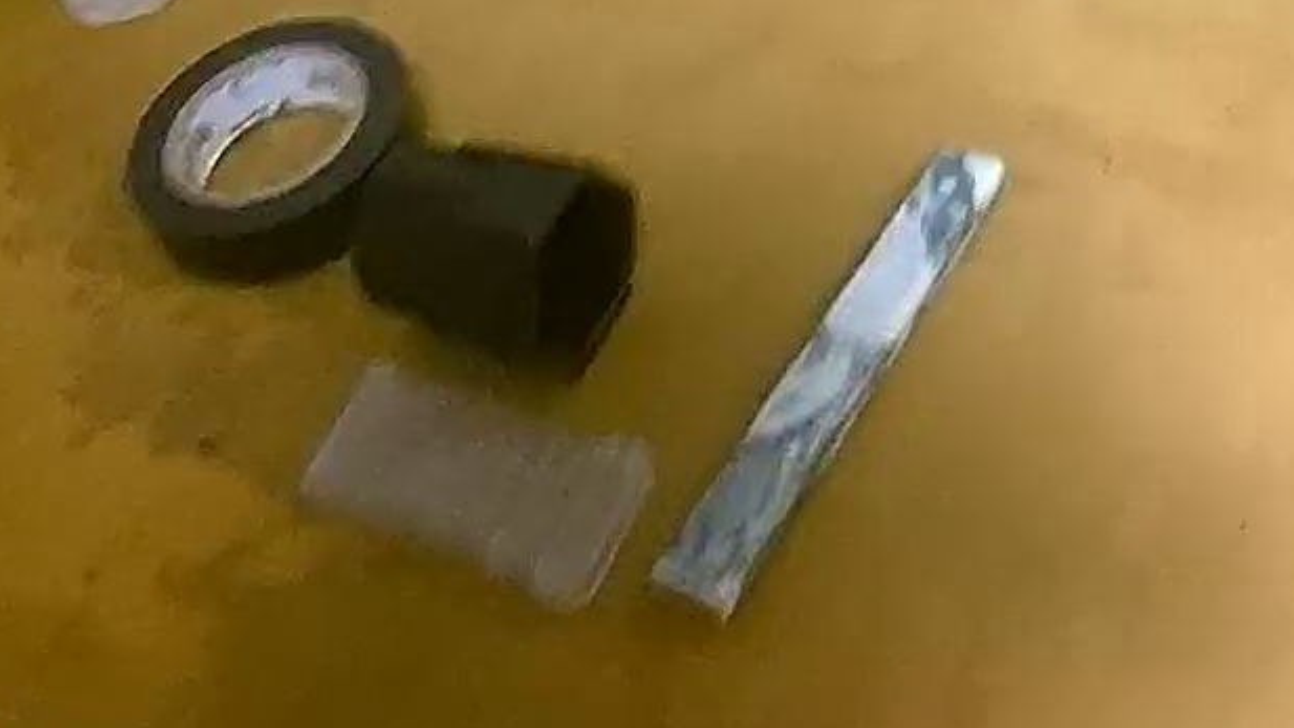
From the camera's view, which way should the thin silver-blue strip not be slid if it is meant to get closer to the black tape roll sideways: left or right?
Right.

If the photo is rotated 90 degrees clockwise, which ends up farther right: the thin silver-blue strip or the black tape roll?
The black tape roll.

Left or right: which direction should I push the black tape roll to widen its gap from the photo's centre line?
Left.

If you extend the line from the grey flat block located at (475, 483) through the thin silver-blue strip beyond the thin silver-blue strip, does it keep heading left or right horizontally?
Right.

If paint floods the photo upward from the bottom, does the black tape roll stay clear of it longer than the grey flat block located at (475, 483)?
Yes.

